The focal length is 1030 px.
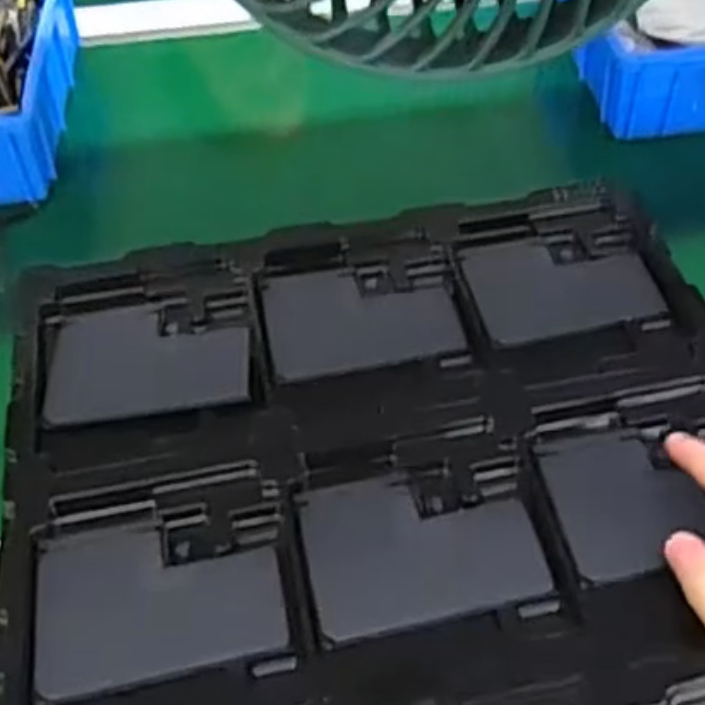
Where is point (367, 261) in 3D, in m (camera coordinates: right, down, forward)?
(0.008, -0.047, 0.527)

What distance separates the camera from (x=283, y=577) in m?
0.41

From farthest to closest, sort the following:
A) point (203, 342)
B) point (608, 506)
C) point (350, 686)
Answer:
point (203, 342) → point (608, 506) → point (350, 686)

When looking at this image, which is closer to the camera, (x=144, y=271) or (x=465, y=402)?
(x=465, y=402)

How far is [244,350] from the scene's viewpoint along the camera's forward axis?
48.2 cm

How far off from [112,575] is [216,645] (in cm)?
5.2

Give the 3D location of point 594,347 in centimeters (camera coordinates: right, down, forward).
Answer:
(11.5, -0.3, 48.3)

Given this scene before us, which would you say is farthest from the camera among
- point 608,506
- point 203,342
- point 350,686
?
point 203,342

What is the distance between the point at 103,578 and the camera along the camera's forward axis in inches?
16.19

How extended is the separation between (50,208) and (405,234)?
0.23 metres

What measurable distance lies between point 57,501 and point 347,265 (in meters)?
0.18

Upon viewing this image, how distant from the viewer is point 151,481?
441mm

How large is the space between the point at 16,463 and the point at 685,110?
43.3 cm

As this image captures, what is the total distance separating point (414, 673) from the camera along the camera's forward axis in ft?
1.25

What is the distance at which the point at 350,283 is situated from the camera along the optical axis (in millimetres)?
520

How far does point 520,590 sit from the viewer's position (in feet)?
1.30

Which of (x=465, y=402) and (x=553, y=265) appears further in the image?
(x=553, y=265)

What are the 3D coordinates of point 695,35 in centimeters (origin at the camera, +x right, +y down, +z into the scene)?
(21.3, -19.7, 61.8)

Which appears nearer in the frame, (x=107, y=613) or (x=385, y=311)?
(x=107, y=613)

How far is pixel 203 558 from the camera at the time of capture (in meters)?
0.42

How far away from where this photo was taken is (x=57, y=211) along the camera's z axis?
636 millimetres

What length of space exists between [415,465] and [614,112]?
0.991ft

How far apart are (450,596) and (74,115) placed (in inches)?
17.82
